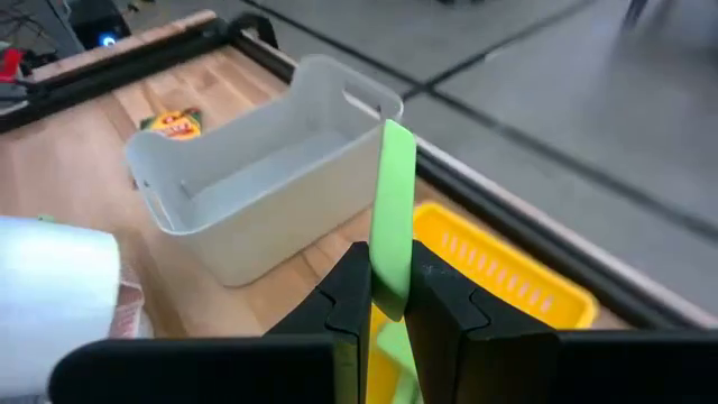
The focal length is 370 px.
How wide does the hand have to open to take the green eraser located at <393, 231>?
My estimate is 1.1cm.

